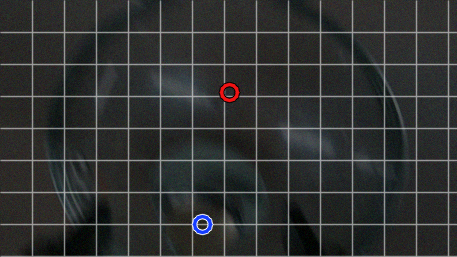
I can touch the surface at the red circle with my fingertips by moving 2 cm to the right, 7 cm up and 3 cm forward.
